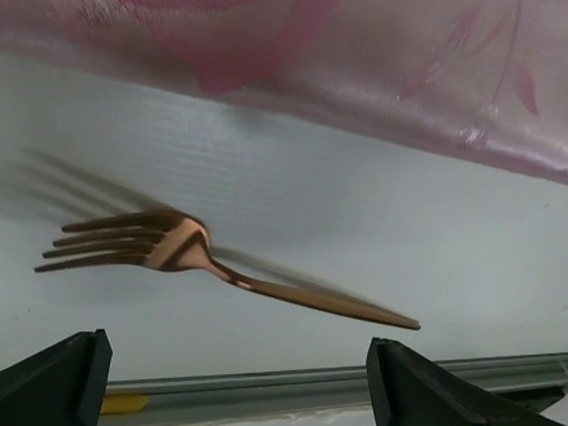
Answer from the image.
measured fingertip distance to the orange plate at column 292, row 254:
Can't see any orange plate
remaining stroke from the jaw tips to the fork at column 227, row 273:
47 mm
